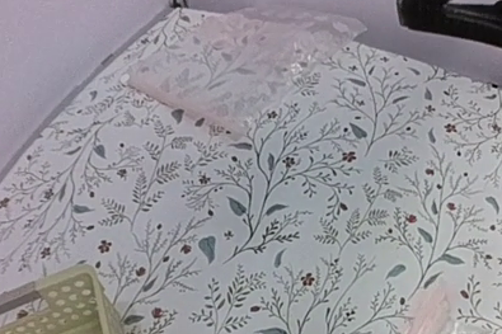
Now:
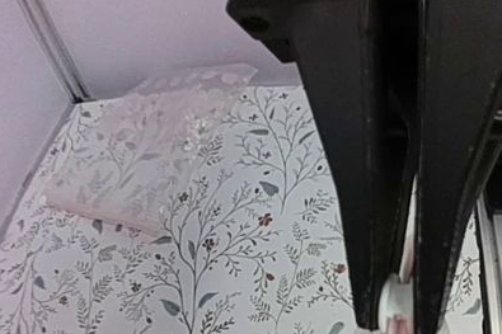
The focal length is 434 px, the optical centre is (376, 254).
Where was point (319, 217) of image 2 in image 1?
[400, 170]
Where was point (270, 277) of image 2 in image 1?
[343, 207]
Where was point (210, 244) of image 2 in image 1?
[290, 162]
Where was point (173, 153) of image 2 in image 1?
[269, 74]
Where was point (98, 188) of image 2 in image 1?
[185, 84]
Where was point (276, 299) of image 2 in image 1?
[345, 227]
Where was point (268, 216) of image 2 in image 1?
[352, 154]
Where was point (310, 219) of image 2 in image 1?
[392, 168]
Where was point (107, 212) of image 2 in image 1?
[191, 105]
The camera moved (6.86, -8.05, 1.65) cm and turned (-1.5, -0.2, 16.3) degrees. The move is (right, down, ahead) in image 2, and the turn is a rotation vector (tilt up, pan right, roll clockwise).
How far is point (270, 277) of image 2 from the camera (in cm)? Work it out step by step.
In image 1: (343, 207)
Lens distortion: small
Corrected for the turn = (343, 207) rotated by (1.5, 0.2, -16.3) degrees = (331, 207)
Shift in y = 207 - 277 = -70 px
Pixels from centre = 207 - 254 = -47 px
Depth = (focal length · move down - pixels from centre · move ahead) / shift = (434 · (-8.05) - (-47) · 1.65) / (-70) = (-3493.7 - (-77.55)) / (-70) = -3416.15 / (-70) = 48.8 cm
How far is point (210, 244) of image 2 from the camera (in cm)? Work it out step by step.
In image 1: (290, 162)
Lens distortion: too large to triangulate
Estimated depth ≈ 50.0 cm
